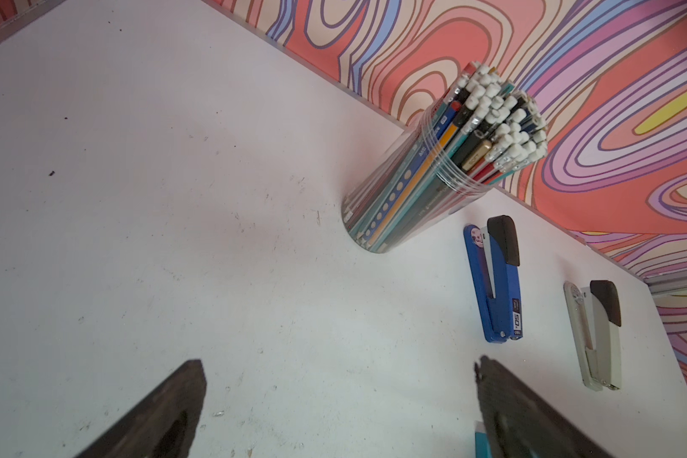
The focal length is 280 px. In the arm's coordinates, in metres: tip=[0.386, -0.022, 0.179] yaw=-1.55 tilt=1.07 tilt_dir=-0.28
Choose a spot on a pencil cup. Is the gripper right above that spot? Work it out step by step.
Pencil cup: at (417, 189)
Spot straight below the gripper: (239, 386)
Gap right in the image ~ 0.101 m
Gap up in the image ~ 0.135 m
Image right, in the arm's axes = (cos(yaw), sin(yaw)) = (cos(-1.55), sin(-1.55)) = (0.021, -1.000)
Image up, in the arm's axes = (-sin(yaw), cos(yaw)) = (1.000, 0.021)
Move = gap right * image right + gap up * image up = 0.101 * (0.021, -1.000) + 0.135 * (1.000, 0.021) = (0.137, -0.098) m
Goal = tip + move = (0.386, -0.022) + (0.137, -0.098) = (0.523, -0.120) m
Length of the move = sqrt(0.137**2 + (-0.098)**2) = 0.168 m
Lined up (within 0.02 m)? 0.168 >= 0.02, so no
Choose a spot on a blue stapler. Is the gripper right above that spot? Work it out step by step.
Blue stapler: at (493, 254)
Spot straight below the gripper: (239, 386)
Gap right in the image ~ 0.291 m
Gap up in the image ~ 0.142 m
Image right, in the arm's axes = (cos(yaw), sin(yaw)) = (cos(-1.55), sin(-1.55)) = (0.021, -1.000)
Image up, in the arm's axes = (-sin(yaw), cos(yaw)) = (1.000, 0.021)
Move = gap right * image right + gap up * image up = 0.291 * (0.021, -1.000) + 0.142 * (1.000, 0.021) = (0.148, -0.288) m
Goal = tip + move = (0.386, -0.022) + (0.148, -0.288) = (0.534, -0.310) m
Length of the move = sqrt(0.148**2 + (-0.288)**2) = 0.324 m
Lined up (within 0.02 m)? 0.324 >= 0.02, so no
